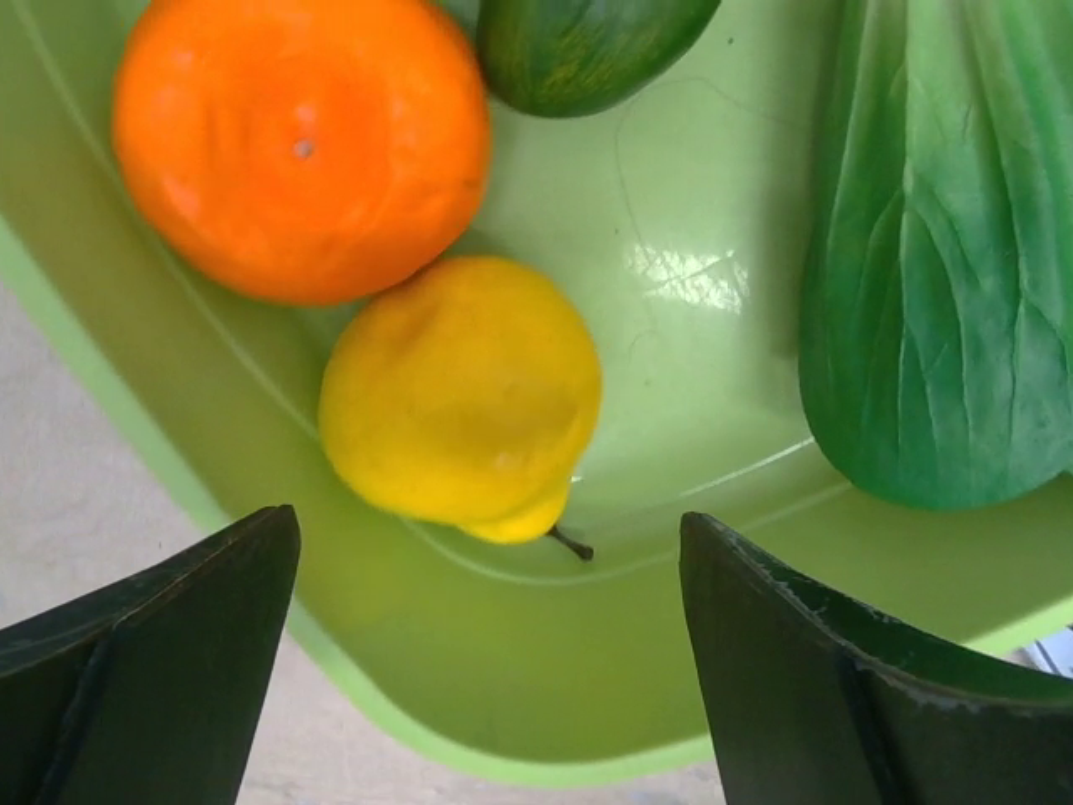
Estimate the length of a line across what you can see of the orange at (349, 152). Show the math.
True size ≈ 7.9 cm
Edges: (116, 152), (488, 152)
Apparent size = 488 - 116 = 372 px
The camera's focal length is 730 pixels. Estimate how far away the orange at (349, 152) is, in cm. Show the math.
Depth = focal length × true size / apparent size = 730 × 7.9 / 372 = 15.5 cm
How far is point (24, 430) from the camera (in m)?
0.235
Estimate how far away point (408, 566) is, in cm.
20.8
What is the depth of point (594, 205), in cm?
21.0
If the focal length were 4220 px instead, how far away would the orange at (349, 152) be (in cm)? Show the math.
Depth = focal length × true size / apparent size = 4220 × 7.9 / 372 = 89.6 cm
